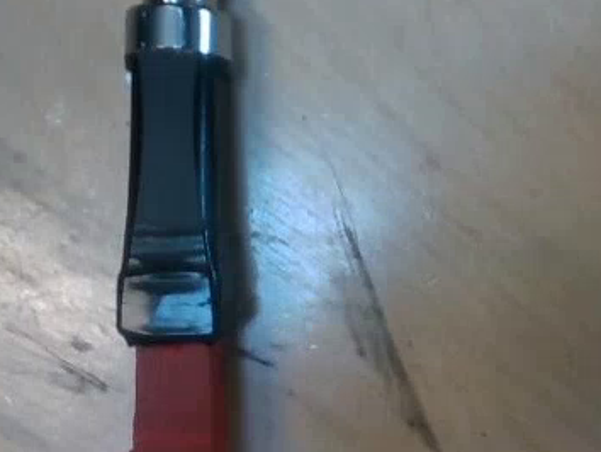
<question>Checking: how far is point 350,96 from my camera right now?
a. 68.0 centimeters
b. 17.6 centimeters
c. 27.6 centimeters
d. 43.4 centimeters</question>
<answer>c. 27.6 centimeters</answer>
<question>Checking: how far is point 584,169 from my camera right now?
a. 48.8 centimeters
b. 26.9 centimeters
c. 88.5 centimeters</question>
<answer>b. 26.9 centimeters</answer>
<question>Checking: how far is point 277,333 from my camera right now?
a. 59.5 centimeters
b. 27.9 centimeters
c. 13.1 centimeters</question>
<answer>b. 27.9 centimeters</answer>
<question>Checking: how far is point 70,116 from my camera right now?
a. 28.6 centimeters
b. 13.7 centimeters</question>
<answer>a. 28.6 centimeters</answer>
